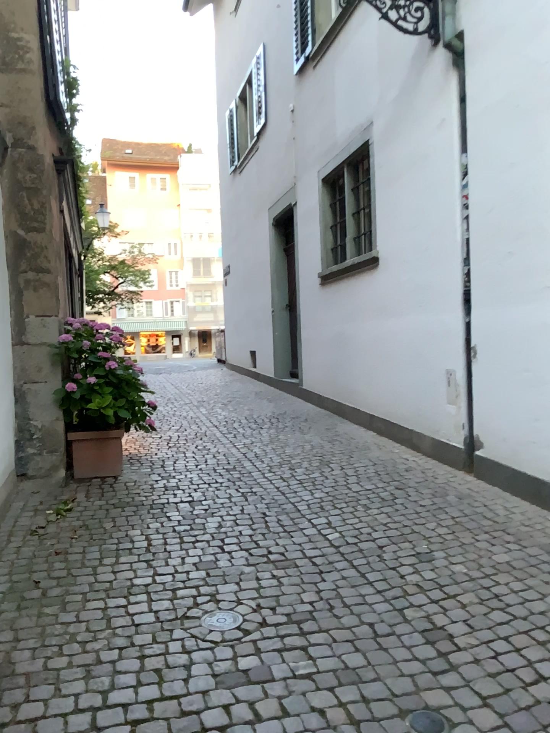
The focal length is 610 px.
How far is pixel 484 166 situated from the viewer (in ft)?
13.8

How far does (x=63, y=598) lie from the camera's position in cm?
287

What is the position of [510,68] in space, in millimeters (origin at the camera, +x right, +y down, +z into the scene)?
(1537, -1887, 3959)

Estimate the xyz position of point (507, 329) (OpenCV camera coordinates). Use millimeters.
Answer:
(1633, -204, 4258)

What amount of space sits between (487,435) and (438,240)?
1.57 meters

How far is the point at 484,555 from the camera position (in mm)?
3242

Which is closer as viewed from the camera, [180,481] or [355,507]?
[355,507]

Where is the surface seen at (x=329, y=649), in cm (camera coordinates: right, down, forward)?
(22, 117, 243)

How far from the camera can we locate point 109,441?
4.81 metres

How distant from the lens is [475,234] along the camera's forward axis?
4359mm

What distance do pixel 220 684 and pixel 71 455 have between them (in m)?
3.05

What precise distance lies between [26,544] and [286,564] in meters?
1.53

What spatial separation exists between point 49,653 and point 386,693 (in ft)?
4.32

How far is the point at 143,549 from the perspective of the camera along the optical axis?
345 cm

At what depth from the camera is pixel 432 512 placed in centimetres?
392

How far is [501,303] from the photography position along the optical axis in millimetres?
4273

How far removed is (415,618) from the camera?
2668 mm

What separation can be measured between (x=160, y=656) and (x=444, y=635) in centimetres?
116

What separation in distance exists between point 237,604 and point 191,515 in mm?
1274

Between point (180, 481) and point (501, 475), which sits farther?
point (180, 481)
